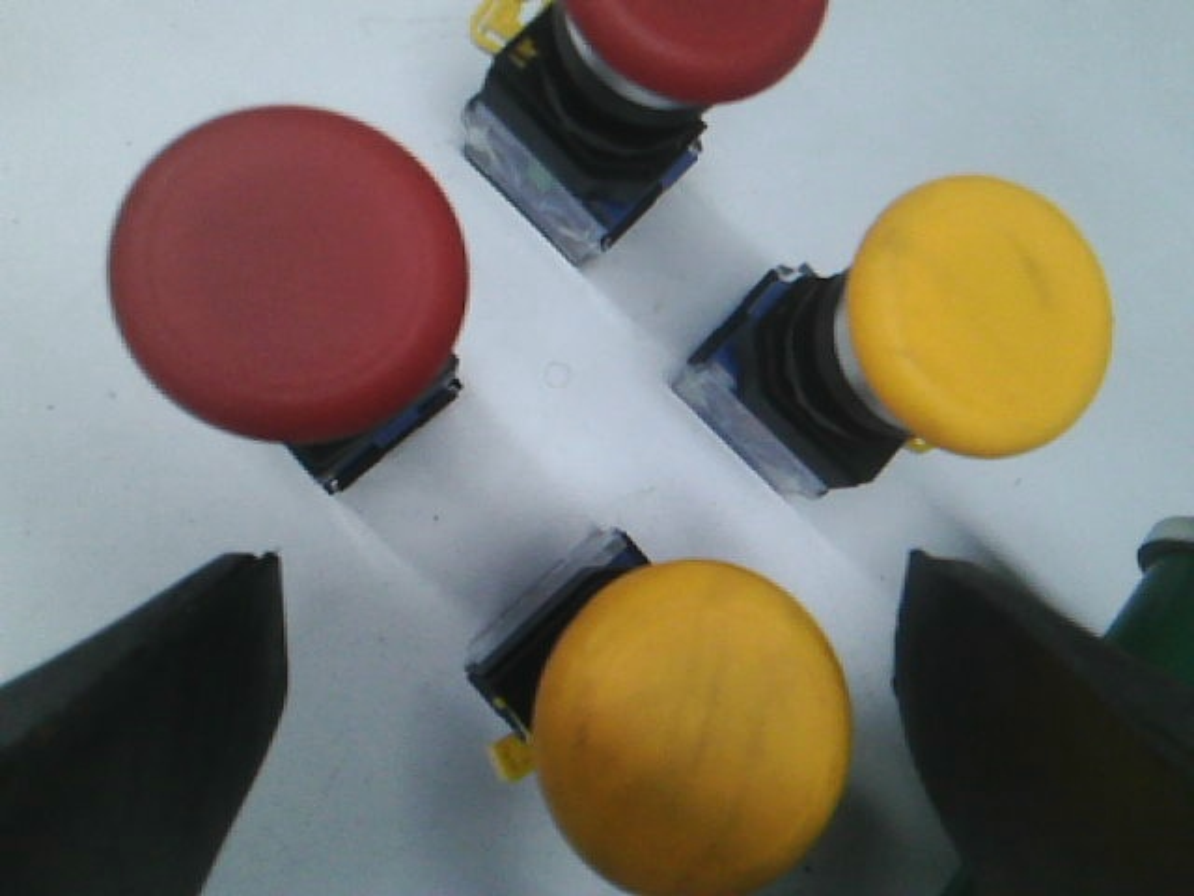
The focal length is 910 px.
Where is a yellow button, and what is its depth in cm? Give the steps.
Location: (976, 288)
Edge pixels: (979, 176), (979, 454)
Apparent size = 454 - 176 = 278 px
Physical size ≈ 3.8 cm
Distance from the camera = focal length * physical size / apparent size = 910 * 3.8 / 278 = 12.4 cm
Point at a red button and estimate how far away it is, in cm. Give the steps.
Location: (288, 275)
Edge pixels: (111, 274), (467, 274)
Apparent size = 467 - 111 = 356 px
Physical size ≈ 3.8 cm
Distance from the camera = focal length * physical size / apparent size = 910 * 3.8 / 356 = 9.7 cm
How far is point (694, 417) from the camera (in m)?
0.19
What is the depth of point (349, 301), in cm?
10.2
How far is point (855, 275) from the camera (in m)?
0.12
